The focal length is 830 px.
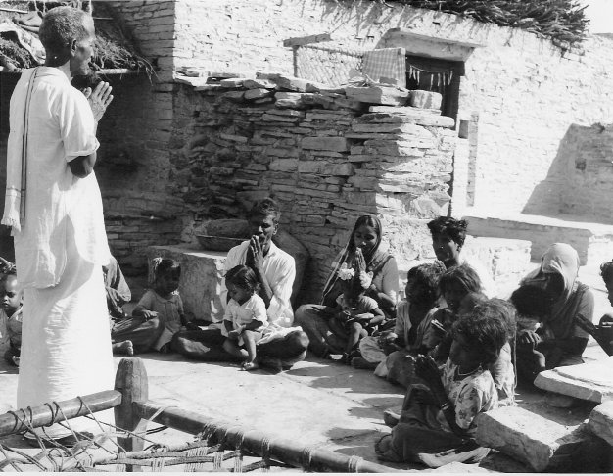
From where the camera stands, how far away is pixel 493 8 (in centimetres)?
1309

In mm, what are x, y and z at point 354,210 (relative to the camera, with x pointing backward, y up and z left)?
(-7219, 242, -421)

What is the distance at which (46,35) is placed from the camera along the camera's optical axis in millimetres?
3787

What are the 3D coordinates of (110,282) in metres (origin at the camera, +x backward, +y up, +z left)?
(-6.30, -0.34, 1.49)

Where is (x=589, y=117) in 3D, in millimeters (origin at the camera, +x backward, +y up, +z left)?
(-15500, 2254, -5284)

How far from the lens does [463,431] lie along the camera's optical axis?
12.9 ft

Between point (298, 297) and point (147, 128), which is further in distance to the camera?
point (147, 128)

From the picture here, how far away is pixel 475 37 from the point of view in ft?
42.6

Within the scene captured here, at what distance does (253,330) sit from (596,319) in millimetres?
3310

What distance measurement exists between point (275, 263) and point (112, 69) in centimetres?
345

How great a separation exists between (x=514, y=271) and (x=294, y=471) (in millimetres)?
5639

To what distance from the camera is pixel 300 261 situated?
295 inches

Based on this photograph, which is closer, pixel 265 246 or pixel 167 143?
pixel 265 246

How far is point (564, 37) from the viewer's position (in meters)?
14.5

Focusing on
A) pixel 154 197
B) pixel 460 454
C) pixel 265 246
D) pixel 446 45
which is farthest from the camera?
pixel 446 45

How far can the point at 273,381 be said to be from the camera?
5.57 metres

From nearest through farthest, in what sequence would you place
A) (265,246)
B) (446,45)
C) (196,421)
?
(196,421)
(265,246)
(446,45)

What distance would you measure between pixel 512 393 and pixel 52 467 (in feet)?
7.69

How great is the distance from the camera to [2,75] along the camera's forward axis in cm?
970

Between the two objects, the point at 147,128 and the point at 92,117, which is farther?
the point at 147,128

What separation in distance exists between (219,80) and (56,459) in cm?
634

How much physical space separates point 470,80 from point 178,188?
618cm

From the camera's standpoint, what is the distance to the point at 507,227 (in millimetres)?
12109
